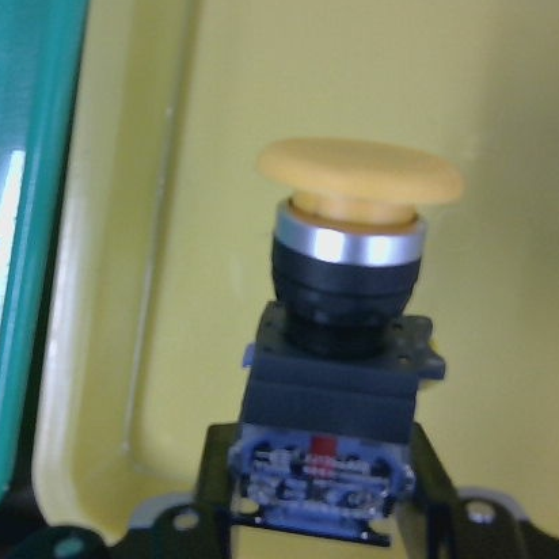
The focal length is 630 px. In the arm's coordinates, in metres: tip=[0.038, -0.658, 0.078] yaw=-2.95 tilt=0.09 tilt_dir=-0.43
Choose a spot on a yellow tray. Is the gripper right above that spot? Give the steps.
Yellow tray: pixel (513, 44)
Where the gripper would land: (315, 376)
Error right in the picture ≈ 0.070 m
Error up in the picture ≈ 0.117 m
Picture right, in the arm's axes = (cos(yaw), sin(yaw)) = (cos(-2.95), sin(-2.95)) = (-0.982, -0.190)
Picture up, in the arm's axes = (-sin(yaw), cos(yaw)) = (0.190, -0.982)
Move = error right × picture right + error up × picture up = 0.070 × (-0.982, -0.190) + 0.117 × (0.190, -0.982) = (-0.047, -0.128) m
Goal = tip + move = (0.038, -0.658) + (-0.047, -0.128) = (-0.009, -0.786) m
Distance to move = √((-0.047)² + (-0.128)²) = 0.136 m
Lined up (within 0.02 m)? 0.136 ≥ 0.02, so no
